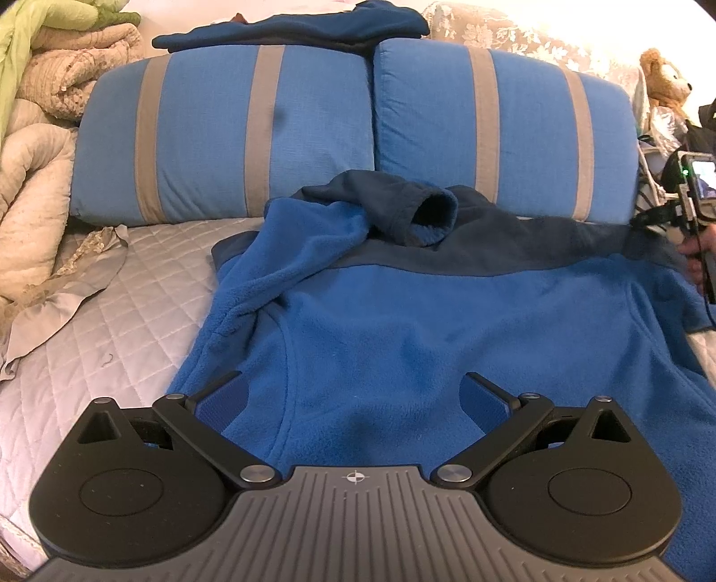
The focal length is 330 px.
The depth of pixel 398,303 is 30 cm.
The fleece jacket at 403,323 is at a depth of 27 cm.
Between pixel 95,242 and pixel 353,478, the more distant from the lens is pixel 95,242.
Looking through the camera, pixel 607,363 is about 23 cm away.
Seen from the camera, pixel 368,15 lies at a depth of 42 cm.
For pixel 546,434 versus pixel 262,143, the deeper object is pixel 262,143.
